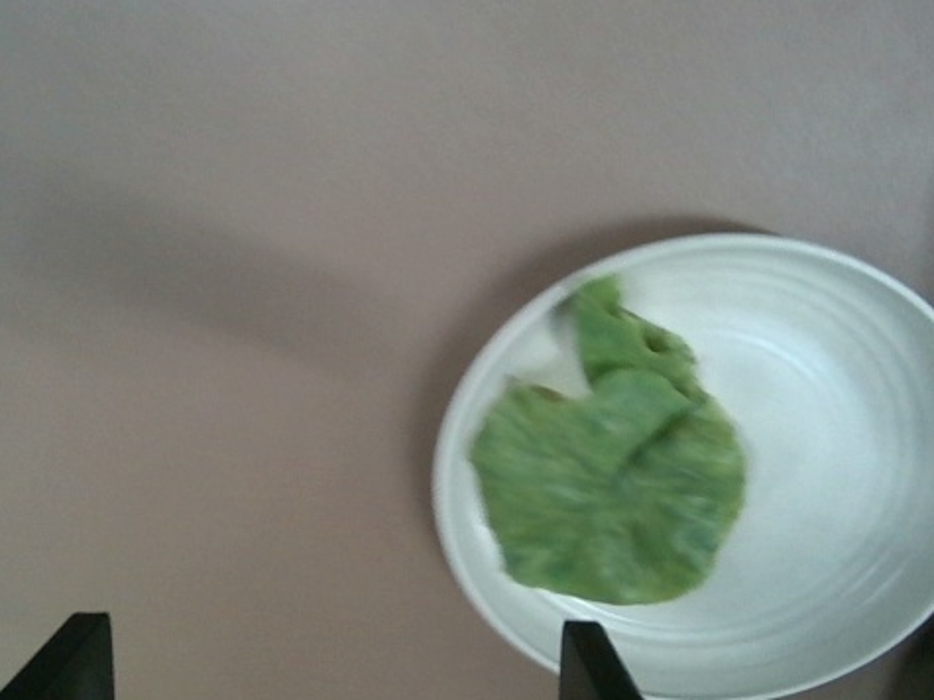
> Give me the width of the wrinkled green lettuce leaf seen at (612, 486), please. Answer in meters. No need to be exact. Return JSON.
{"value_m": 0.11}
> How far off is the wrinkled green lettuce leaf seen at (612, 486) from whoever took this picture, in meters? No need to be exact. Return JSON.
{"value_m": 0.30}
